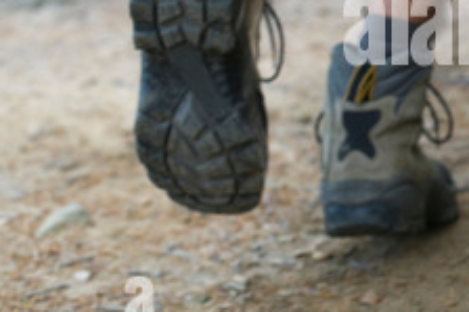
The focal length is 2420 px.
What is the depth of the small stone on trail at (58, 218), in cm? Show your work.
Endpoints: (34, 233), (87, 212)
Physical size ~ 6.1 cm
Apparent size = sqrt((87 - 34)**2 + (233 - 212)**2) = 57 px
Depth = focal length * physical size / apparent size = 2420 * 6.1 / 57 = 259.0 cm
